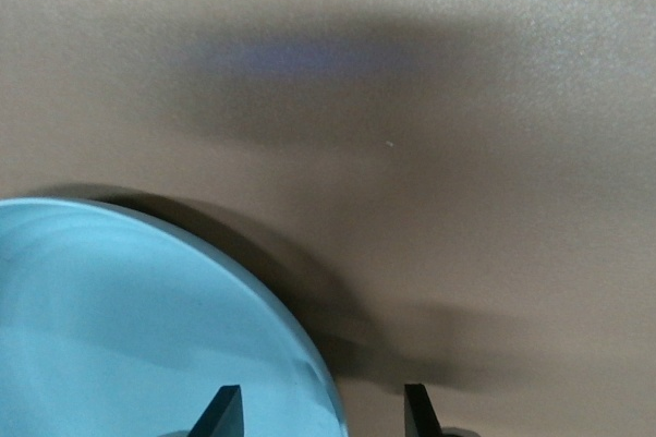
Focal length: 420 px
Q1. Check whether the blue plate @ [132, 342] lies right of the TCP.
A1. no

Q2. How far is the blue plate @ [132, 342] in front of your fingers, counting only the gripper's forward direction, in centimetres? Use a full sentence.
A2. Projected onto the approach axis, the distance from the fingertips to the blue plate @ [132, 342] comes to 2.3 cm.

